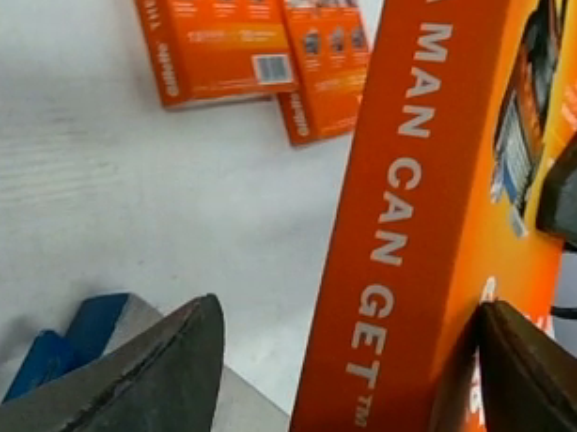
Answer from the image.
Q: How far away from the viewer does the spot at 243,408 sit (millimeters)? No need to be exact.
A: 382 mm
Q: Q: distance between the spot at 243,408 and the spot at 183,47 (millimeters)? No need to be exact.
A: 192 mm
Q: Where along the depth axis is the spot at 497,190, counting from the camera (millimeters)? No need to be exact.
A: 133 mm
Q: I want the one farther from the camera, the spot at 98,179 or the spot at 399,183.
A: the spot at 98,179
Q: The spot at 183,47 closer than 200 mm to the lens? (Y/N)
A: N
